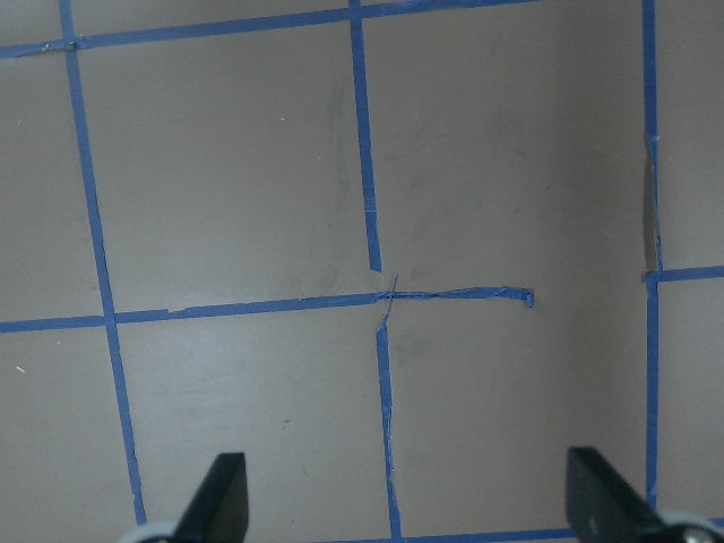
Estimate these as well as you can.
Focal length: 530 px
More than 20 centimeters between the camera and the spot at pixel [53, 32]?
Yes
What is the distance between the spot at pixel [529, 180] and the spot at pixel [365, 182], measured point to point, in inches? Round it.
5 inches
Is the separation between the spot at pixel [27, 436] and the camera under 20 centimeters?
No
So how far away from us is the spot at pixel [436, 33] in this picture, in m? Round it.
0.43 meters
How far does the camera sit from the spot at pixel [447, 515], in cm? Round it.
49 centimeters
